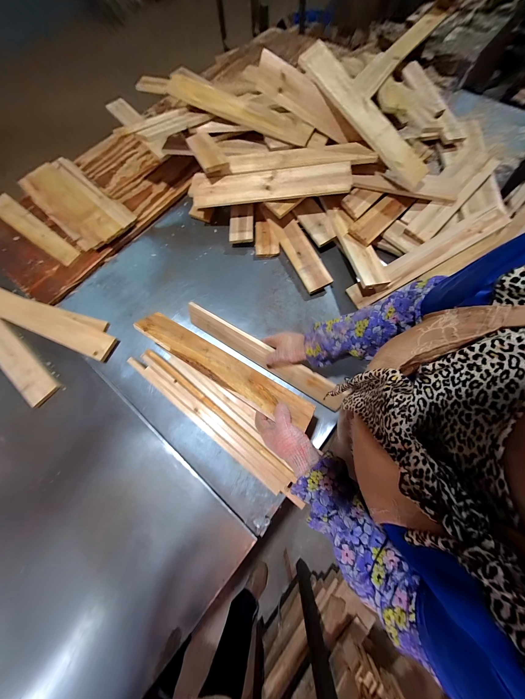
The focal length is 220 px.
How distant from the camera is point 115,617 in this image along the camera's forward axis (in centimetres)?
51.3

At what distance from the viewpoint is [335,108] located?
0.640 metres

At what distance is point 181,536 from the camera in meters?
0.515

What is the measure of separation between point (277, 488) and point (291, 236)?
722 millimetres

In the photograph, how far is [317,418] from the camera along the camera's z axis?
603mm

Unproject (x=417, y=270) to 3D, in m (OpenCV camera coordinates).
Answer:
(0.454, -0.232, 0.645)

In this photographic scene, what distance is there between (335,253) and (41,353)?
38.20 inches

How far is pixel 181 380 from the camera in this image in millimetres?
561

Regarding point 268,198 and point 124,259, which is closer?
point 268,198

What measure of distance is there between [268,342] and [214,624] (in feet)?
4.290

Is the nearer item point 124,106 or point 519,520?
point 519,520

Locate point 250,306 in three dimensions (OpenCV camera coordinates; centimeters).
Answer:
(-3.9, -14.0, 71.1)

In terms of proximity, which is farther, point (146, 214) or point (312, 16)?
point (312, 16)

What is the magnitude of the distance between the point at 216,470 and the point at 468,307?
0.588 meters

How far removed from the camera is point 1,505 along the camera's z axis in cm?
60.1

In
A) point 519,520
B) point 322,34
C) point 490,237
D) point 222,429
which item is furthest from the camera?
point 322,34

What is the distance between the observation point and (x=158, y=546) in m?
0.503

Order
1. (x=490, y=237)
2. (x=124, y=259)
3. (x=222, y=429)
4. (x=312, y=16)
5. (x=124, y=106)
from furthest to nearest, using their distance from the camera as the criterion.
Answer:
(x=312, y=16), (x=124, y=106), (x=124, y=259), (x=490, y=237), (x=222, y=429)

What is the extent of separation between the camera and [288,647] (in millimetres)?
789

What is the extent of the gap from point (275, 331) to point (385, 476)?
490 millimetres

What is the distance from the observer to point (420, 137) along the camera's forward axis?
0.786 meters

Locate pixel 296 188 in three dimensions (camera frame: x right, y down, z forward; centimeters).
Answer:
(10.2, -48.0, 65.8)

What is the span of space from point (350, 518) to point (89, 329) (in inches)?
30.85
